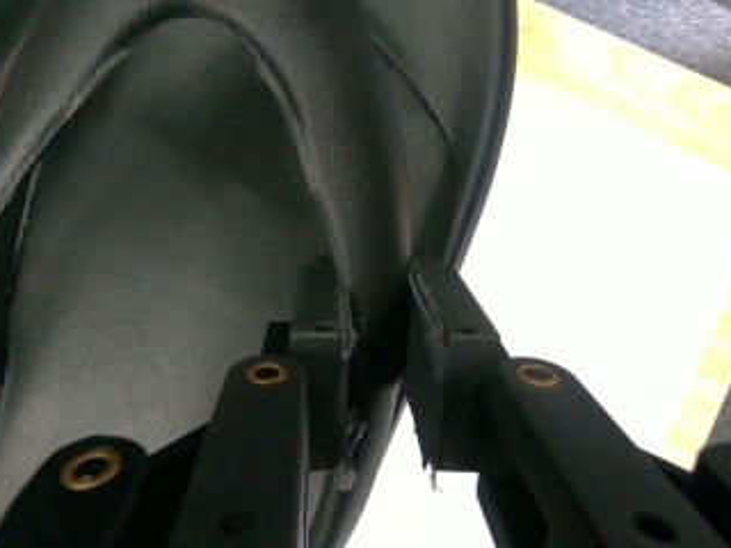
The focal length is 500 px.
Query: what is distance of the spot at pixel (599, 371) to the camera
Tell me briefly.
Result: The camera is 339 millimeters from the spot at pixel (599, 371).
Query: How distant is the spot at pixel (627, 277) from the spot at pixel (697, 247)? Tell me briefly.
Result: Somewhere around 52 millimeters.
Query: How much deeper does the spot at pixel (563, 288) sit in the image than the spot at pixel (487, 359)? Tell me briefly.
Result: Around 263 millimeters, I think.
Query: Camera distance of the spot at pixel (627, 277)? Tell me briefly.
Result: 343 millimeters.
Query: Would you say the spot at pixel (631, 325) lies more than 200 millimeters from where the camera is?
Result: Yep
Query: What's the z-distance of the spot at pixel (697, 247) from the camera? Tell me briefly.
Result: Estimated at 348 millimeters.
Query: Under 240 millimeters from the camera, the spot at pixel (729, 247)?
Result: Nope
